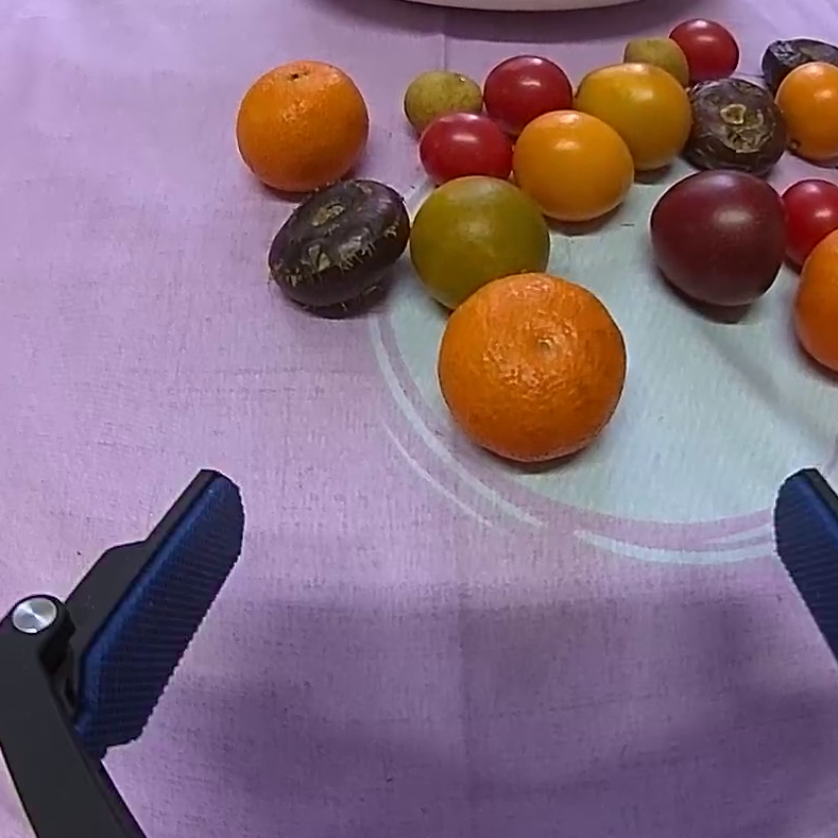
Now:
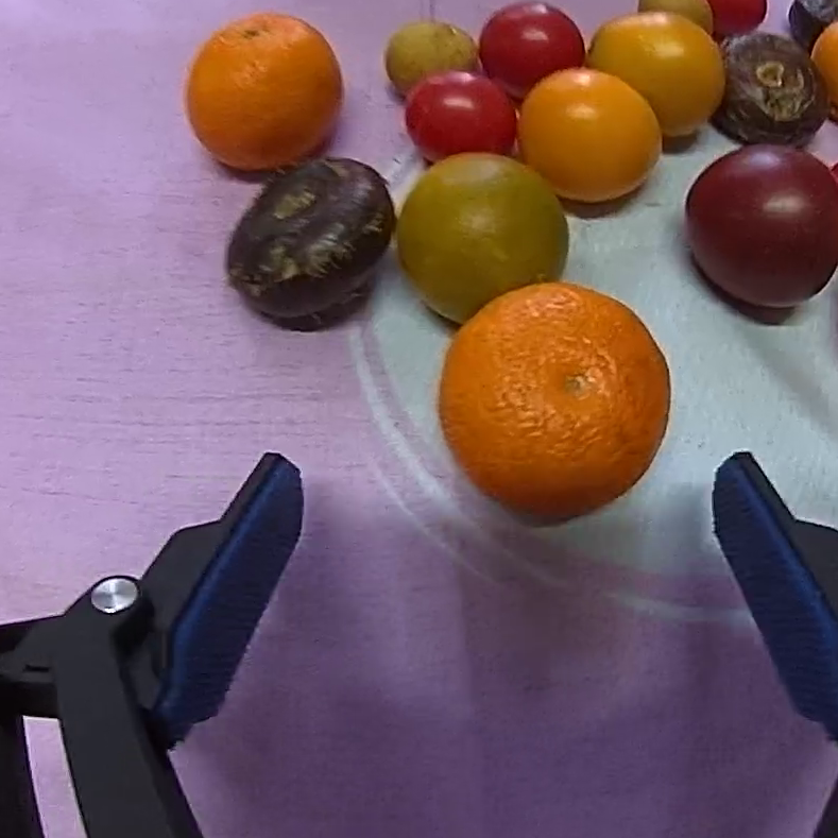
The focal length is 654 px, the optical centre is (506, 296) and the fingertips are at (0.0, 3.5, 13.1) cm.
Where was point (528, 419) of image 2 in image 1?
[506, 371]
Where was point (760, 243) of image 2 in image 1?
[710, 250]
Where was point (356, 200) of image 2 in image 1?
[378, 211]
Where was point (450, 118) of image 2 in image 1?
[456, 151]
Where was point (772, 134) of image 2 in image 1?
[734, 164]
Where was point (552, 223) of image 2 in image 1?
[536, 232]
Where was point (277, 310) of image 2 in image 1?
[311, 299]
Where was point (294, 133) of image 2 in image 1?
[330, 161]
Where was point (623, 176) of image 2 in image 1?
[600, 200]
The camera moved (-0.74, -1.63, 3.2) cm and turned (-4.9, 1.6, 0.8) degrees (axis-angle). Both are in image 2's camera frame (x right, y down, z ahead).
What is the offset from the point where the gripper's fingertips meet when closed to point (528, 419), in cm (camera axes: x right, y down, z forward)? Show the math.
In image 1: (506, 371)
Lens distortion: small
Corrected for the turn = (506, 371) rotated by (4.9, -1.6, -0.8) degrees = (488, 315)
Parallax in y = 315 − 419 = -104 px
Pixels from centre = 315 − 296 = 19 px
Depth = (focal length × move down − pixels from centre × move ahead) / parallax = (654 × (-1.63) − 19 × 3.2) / (-104) = (-1066.02 − 60.8) / (-104) = -1126.82 / (-104) = 10.8 cm
Right of the camera = (x − centre x) × depth / focal length = (528 − 506) × 10.8 / 654 = 0.4 cm
Down from the camera = (y − centre y) × depth / focal length = (419 − 296) × 10.8 / 654 = 2.0 cm
From the fingertips = (right, down, depth) − fingertips = (0.4, 2.0, 10.8) − (0.0, 3.5, 13.1) = (0.4, -1.5, -2.3) cm
Between the fingers? no
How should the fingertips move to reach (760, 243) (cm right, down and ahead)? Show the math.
In image 1: (710, 250)
Lens distortion: too large to triangulate
Estimated depth ≈ 14.2 cm
Right of the camera ≈ 5.8 cm
Down from the camera ≈ -1.2 cm
From the fingertips = (right, down, depth) − fingertips = (5.8, -1.2, 14.2) − (0.0, 3.5, 13.1) = (5.8, -4.7, 1.1) cm
Between the fingers? no
